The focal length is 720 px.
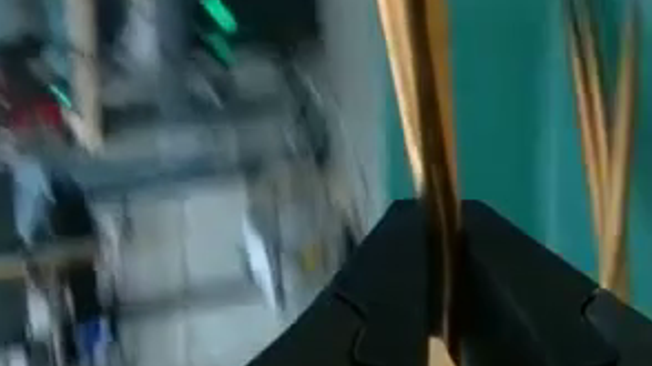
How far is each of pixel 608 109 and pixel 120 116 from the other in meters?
2.798

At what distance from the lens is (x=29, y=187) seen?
9.150ft

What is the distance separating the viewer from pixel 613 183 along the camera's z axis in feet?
0.845

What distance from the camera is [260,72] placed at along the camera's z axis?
3021mm

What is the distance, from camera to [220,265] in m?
3.368

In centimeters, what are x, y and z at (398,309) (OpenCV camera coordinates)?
(0.7, 1.2, 7.2)

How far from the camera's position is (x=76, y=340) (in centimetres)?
295.5

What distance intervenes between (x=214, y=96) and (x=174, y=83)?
0.732ft

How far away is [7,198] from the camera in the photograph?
2.769m

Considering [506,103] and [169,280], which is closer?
[506,103]

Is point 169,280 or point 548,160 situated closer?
point 548,160

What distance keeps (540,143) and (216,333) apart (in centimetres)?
324.7

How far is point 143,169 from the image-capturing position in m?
3.051

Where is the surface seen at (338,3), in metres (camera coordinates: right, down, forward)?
(0.046, -0.644, 2.528)

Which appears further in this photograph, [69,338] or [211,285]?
[211,285]

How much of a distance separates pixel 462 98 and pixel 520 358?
0.811 ft

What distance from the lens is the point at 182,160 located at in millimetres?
3088
